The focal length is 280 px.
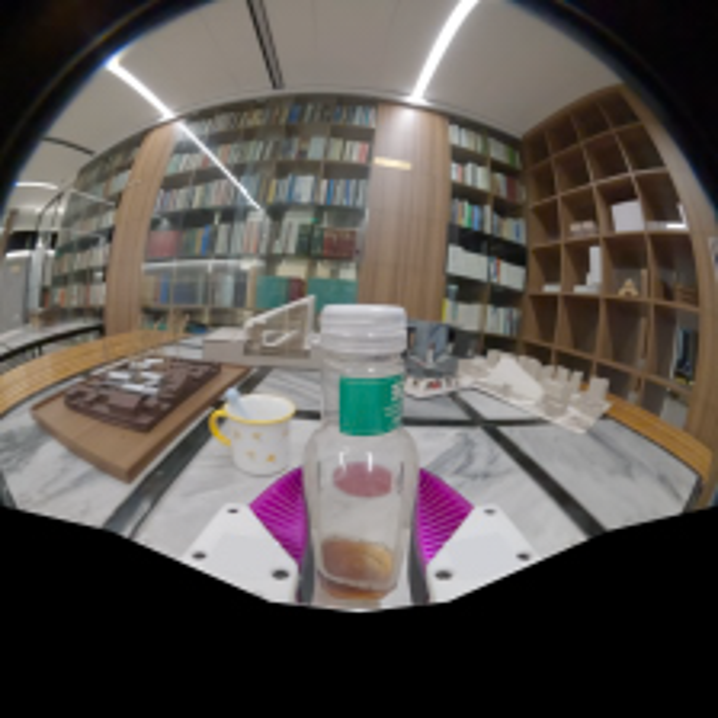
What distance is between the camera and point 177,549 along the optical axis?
7.17 inches

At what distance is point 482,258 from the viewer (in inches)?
94.02

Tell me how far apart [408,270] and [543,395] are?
5.963 ft

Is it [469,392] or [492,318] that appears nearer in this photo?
[469,392]

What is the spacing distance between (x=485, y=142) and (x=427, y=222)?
1.383 meters

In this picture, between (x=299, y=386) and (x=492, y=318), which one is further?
(x=492, y=318)

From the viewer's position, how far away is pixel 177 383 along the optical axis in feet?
1.642

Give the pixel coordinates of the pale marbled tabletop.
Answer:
(129, 482)

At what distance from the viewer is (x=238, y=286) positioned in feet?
7.557

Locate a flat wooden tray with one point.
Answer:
(110, 447)

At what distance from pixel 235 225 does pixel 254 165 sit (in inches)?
26.12

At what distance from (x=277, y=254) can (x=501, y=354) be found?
1943 millimetres

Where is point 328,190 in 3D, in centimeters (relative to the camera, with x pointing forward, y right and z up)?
(216.9, -27.5, 149.1)

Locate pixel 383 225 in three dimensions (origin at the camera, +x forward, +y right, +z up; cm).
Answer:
(224.5, 20.5, 114.9)

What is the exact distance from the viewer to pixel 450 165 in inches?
84.97

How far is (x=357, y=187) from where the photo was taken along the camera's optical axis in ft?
7.145

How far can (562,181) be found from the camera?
1.690 m

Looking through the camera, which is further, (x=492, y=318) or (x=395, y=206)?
(x=492, y=318)

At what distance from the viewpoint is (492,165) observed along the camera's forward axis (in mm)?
2296

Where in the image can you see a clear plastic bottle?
(360, 450)

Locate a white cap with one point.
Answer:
(363,325)
